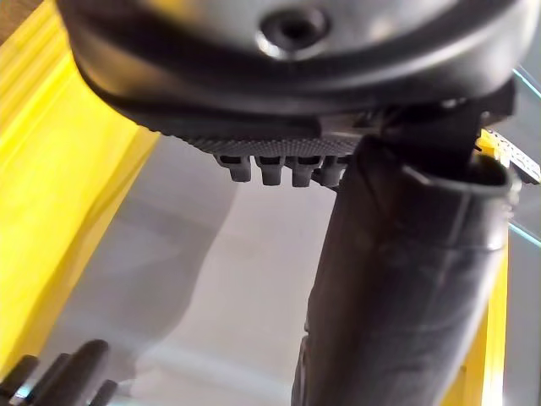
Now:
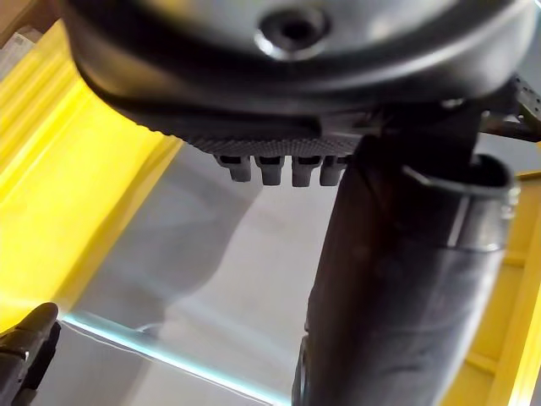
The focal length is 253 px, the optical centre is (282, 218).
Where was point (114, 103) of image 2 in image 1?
on the gripper
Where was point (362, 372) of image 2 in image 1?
on the gripper
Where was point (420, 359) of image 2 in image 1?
on the gripper
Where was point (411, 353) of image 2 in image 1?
on the gripper
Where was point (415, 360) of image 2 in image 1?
on the gripper
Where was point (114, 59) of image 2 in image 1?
on the gripper
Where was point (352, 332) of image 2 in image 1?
on the gripper
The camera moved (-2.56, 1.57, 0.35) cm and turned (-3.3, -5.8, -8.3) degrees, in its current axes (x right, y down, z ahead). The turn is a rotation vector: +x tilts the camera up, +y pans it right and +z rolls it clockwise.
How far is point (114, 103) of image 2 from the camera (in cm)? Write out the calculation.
In image 1: it moves with the camera, so can't triangulate
Depth ≈ 5.4 cm
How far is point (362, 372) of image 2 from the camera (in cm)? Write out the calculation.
In image 1: it moves with the camera, so can't triangulate
Depth ≈ 5.6 cm
